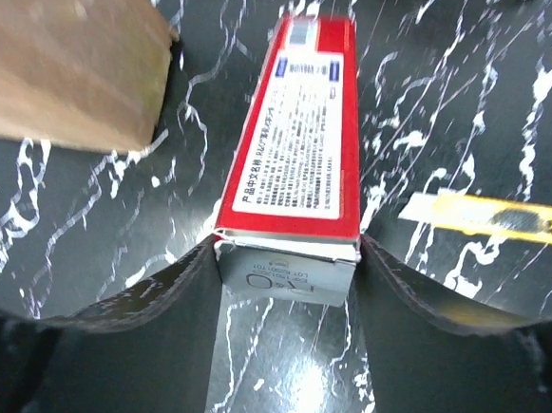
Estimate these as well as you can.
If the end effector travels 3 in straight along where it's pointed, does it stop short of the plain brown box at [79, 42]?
Yep
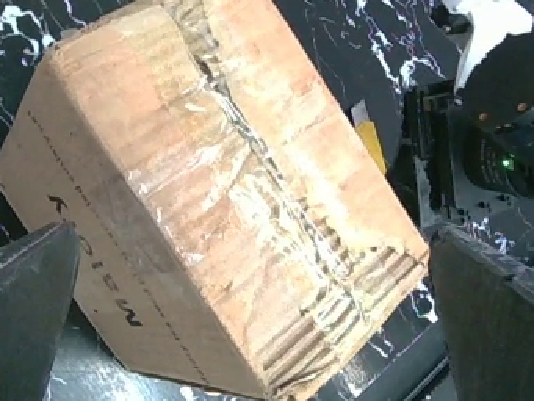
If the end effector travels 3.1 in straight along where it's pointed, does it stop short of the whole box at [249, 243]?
Nope
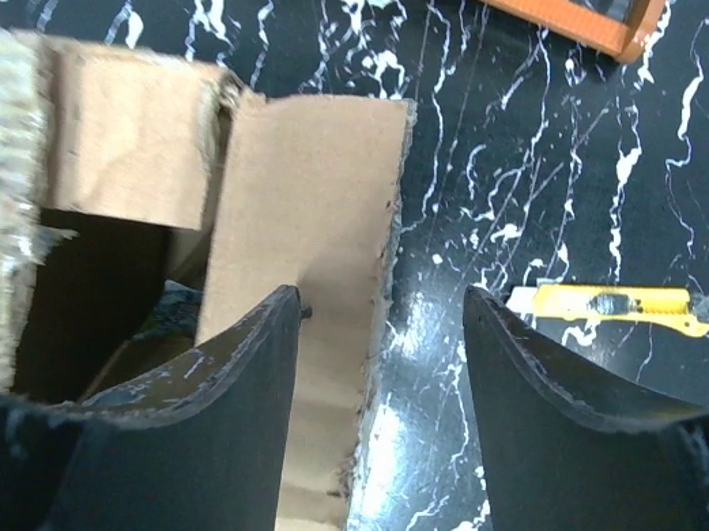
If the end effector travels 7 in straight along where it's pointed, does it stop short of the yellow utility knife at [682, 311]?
Nope
